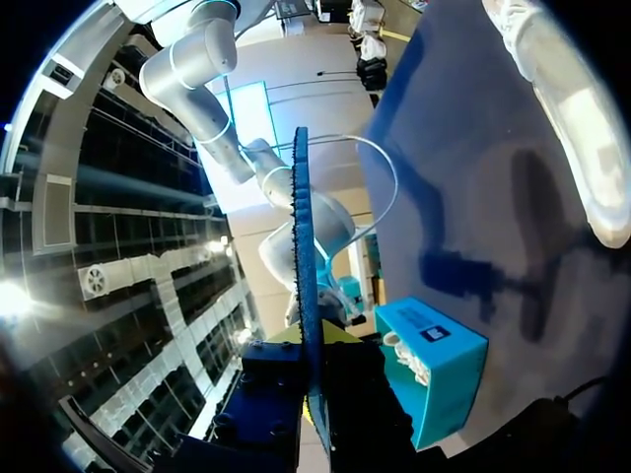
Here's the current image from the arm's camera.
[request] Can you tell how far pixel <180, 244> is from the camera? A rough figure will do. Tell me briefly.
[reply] About 4.2 m from the camera.
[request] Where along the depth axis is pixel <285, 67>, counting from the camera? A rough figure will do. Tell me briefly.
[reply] It's roughly 1.8 m from the lens.
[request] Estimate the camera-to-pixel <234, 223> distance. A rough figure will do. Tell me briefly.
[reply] 2.1 m from the camera.
